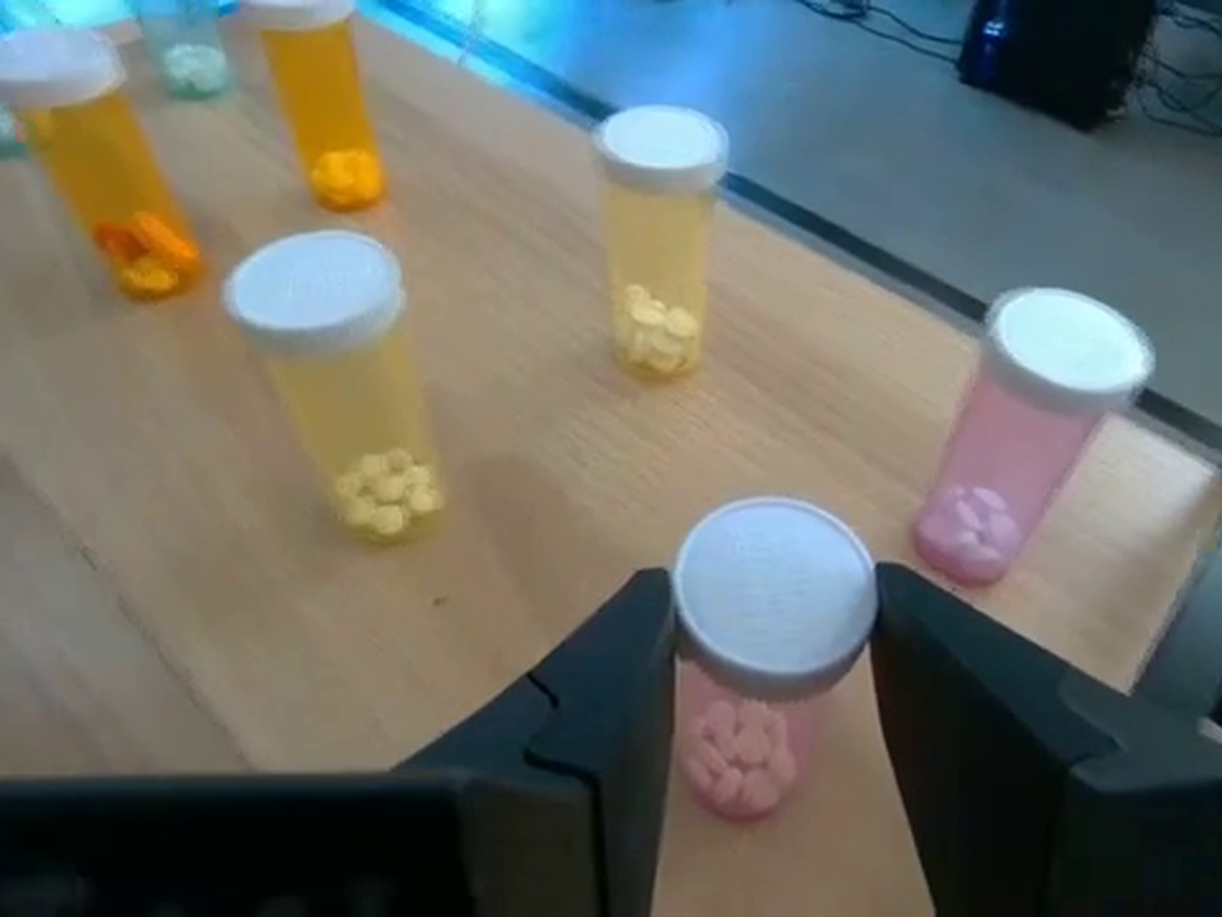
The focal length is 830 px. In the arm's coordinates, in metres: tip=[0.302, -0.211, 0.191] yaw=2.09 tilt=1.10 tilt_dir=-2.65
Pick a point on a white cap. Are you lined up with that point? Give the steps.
White cap: pixel (775, 564)
Spot straight below the gripper: (781, 598)
Gap right in the picture ≈ -0.002 m
Gap up in the picture ≈ -0.001 m
Picture right, in the arm's axes = (cos(yaw), sin(yaw)) = (cos(2.09), sin(2.09)) = (-0.496, 0.868)
Picture up, in the arm's axes = (-sin(yaw), cos(yaw)) = (-0.868, -0.496)
Move = gap right × picture right + gap up × picture up = -0.002 × (-0.496, 0.868) + (-0.001) × (-0.868, -0.496) = (0.002, -0.001) m
Goal = tip + move = (0.302, -0.211) + (0.002, -0.001) = (0.304, -0.212) m
Distance to move = √(0.002² + (-0.001)²) = 0.002 m
Lined up (within 0.02 m)? 0.002 < 0.02, so yes
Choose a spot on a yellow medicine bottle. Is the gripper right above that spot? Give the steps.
Yellow medicine bottle: pixel (316, 289)
Spot straight below the gripper: (781, 598)
Gap right in the picture ≈ -0.075 m
Gap up in the picture ≈ 0.052 m
Picture right, in the arm's axes = (cos(yaw), sin(yaw)) = (cos(2.09), sin(2.09)) = (-0.496, 0.868)
Picture up, in the arm's axes = (-sin(yaw), cos(yaw)) = (-0.868, -0.496)
Move = gap right × picture right + gap up × picture up = -0.075 × (-0.496, 0.868) + 0.052 × (-0.868, -0.496) = (-0.008, -0.091) m
Goal = tip + move = (0.302, -0.211) + (-0.008, -0.091) = (0.294, -0.302) m
Distance to move = √((-0.008)² + (-0.091)²) = 0.091 m
Lined up (within 0.02 m)? 0.091 ≥ 0.02, so no
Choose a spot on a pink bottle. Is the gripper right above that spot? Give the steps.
Pink bottle: pixel (1062, 370)
Spot straight below the gripper: (781, 598)
Gap right in the picture ≈ 0.047 m
Gap up in the picture ≈ 0.040 m
Picture right, in the arm's axes = (cos(yaw), sin(yaw)) = (cos(2.09), sin(2.09)) = (-0.496, 0.868)
Picture up, in the arm's axes = (-sin(yaw), cos(yaw)) = (-0.868, -0.496)
Move = gap right × picture right + gap up × picture up = 0.047 × (-0.496, 0.868) + 0.040 × (-0.868, -0.496) = (-0.058, 0.021) m
Goal = tip + move = (0.302, -0.211) + (-0.058, 0.021) = (0.244, -0.190) m
Distance to move = √((-0.058)² + 0.021²) = 0.062 m
Lined up (within 0.02 m)? 0.062 ≥ 0.02, so no
